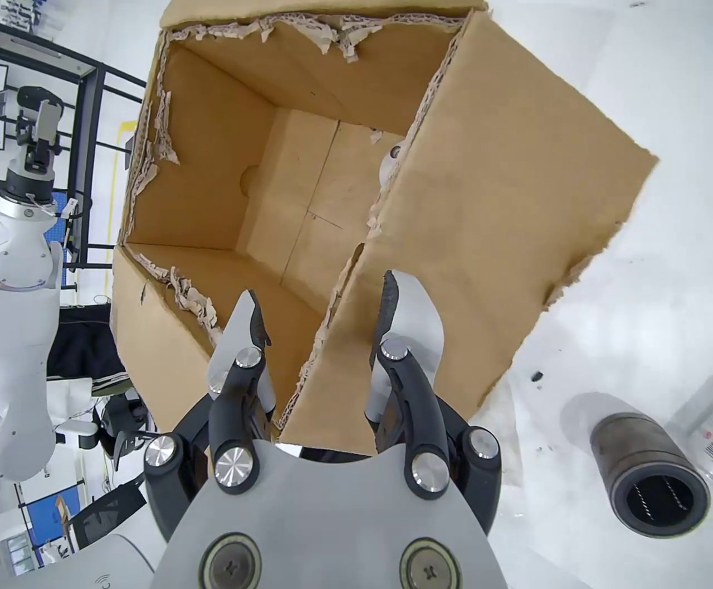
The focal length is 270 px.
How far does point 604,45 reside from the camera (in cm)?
58.6

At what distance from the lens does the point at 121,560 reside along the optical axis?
26.5cm
